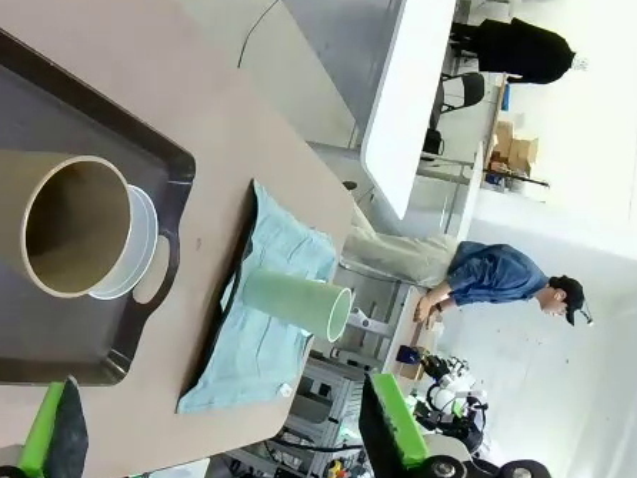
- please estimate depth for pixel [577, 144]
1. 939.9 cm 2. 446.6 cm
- 2
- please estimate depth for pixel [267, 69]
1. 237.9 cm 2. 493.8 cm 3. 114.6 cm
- 1
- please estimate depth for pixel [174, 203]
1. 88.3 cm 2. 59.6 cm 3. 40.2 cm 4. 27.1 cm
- 2
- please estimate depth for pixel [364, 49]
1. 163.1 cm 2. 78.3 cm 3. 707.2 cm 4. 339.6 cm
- 4
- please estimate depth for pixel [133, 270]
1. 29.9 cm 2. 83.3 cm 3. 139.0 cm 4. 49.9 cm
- 4
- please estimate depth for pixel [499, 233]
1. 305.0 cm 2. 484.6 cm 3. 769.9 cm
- 2
